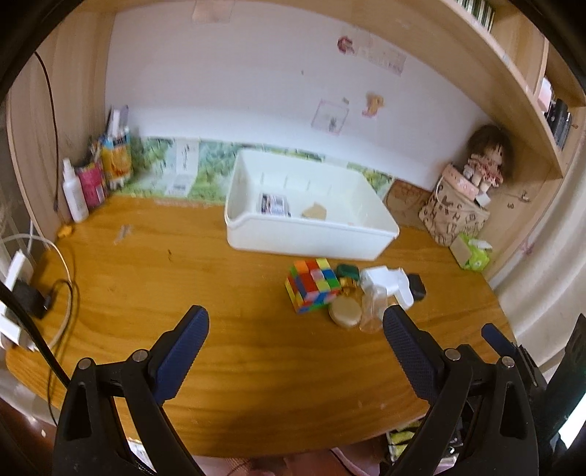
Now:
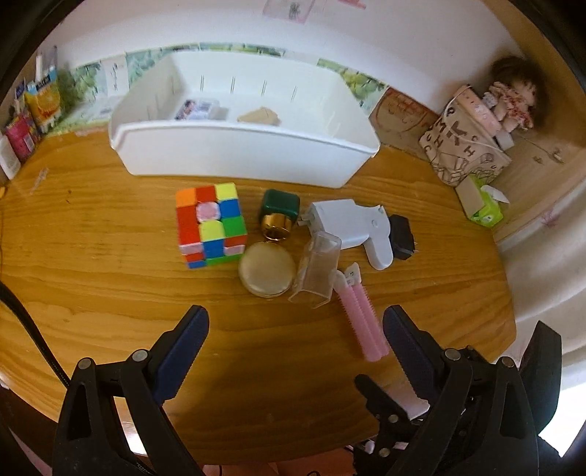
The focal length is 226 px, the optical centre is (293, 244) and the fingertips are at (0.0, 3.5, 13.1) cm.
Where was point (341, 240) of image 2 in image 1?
[387, 290]
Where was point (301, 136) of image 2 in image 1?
[351, 228]
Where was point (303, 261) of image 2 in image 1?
[366, 304]
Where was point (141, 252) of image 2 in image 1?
[255, 303]
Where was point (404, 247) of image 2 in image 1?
[419, 293]
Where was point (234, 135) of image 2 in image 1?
[315, 229]
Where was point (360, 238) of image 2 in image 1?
[393, 289]
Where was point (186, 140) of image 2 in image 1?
[283, 229]
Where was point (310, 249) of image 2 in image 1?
[371, 297]
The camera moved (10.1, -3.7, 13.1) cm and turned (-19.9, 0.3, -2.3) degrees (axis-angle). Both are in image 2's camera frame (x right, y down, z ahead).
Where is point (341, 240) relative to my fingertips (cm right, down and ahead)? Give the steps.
In image 1: (387, 290)
Lens distortion: too large to triangulate
Depth by eye ≈ 23.3 cm
Right of the camera ≈ 5.1 cm
Down from the camera ≈ -0.5 cm
Offset = (right, down, depth) − fingertips = (5.1, -0.5, 23.3) − (0.0, 3.5, 13.1) = (5.1, -4.0, 10.2) cm
Between the fingers? no
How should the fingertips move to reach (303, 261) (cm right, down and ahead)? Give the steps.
In image 1: (366, 304)
Lens distortion: too large to triangulate
Depth by eye ≈ 20.9 cm
Right of the camera = (x − centre x) × depth / focal length = (303 − 293) × 20.9 / 226 = 0.9 cm
Down from the camera = (y − centre y) × depth / focal length = (261 − 244) × 20.9 / 226 = 1.6 cm
Offset = (right, down, depth) − fingertips = (0.9, 1.6, 20.9) − (0.0, 3.5, 13.1) = (0.9, -1.9, 7.8) cm
Between the fingers? no
